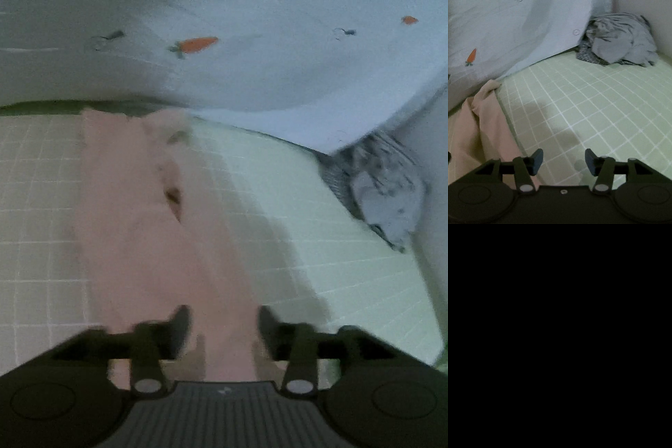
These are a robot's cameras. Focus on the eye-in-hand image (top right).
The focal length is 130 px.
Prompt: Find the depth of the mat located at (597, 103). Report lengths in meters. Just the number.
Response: 0.287

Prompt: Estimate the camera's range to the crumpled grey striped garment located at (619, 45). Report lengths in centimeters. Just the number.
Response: 35.9

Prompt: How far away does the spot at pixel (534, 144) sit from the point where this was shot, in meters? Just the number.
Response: 0.246

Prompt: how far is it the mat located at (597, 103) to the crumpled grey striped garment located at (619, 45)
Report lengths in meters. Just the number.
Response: 0.251

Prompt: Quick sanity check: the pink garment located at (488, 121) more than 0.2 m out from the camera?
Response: yes

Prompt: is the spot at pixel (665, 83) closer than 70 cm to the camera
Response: yes

